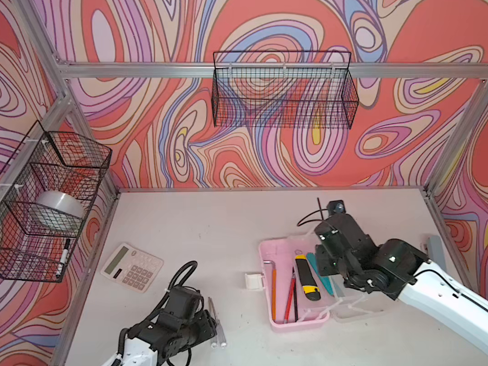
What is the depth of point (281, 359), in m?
0.851
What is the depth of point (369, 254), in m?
0.554
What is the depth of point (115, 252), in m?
1.012
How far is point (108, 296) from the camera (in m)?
0.962
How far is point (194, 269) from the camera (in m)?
0.757
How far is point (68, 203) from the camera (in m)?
0.752
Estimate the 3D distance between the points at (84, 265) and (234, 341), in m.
0.568
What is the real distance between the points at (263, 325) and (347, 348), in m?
0.227
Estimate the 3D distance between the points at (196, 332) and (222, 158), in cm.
64.1
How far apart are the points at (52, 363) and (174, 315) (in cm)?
48.4
